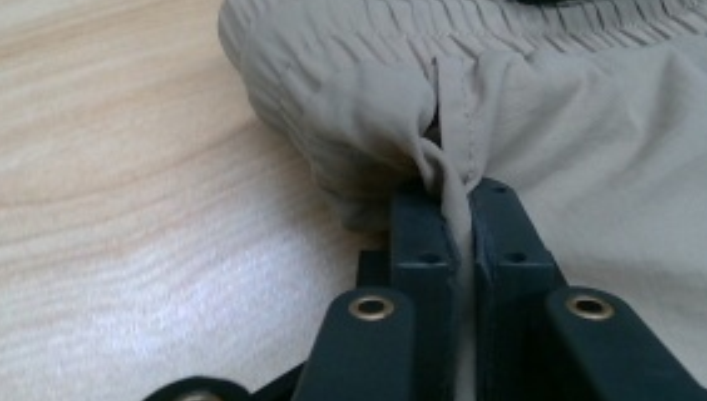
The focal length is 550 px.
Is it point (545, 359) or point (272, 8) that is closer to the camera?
point (545, 359)

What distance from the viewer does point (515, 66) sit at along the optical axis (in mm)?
149

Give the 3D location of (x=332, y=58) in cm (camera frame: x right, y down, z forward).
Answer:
(-0.5, -3.1, 12.0)

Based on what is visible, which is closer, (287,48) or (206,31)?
(287,48)

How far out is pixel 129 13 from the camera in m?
0.17

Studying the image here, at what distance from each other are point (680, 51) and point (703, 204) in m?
0.06

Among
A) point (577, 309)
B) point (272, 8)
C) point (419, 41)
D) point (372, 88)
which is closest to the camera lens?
point (577, 309)

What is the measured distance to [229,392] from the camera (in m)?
0.06

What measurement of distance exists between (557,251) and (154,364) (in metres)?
0.09

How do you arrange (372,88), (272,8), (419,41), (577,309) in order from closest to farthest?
(577,309) → (372,88) → (272,8) → (419,41)

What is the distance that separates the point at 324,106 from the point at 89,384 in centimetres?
7.7

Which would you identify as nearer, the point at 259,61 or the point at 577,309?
the point at 577,309

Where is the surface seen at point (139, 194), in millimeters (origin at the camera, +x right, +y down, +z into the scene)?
(-53, -2, 140)

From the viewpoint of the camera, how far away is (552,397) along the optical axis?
0.235 feet

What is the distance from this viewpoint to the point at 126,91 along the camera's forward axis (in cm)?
15.5

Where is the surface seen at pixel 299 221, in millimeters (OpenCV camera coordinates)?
(-13, 5, 136)

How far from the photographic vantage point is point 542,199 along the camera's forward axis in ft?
0.43

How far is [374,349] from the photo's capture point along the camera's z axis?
0.06m

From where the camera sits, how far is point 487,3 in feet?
0.55

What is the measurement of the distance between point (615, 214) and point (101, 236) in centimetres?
12.4

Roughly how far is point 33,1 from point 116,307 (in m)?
0.11

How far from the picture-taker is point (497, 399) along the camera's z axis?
0.266ft

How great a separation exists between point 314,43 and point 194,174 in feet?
0.15
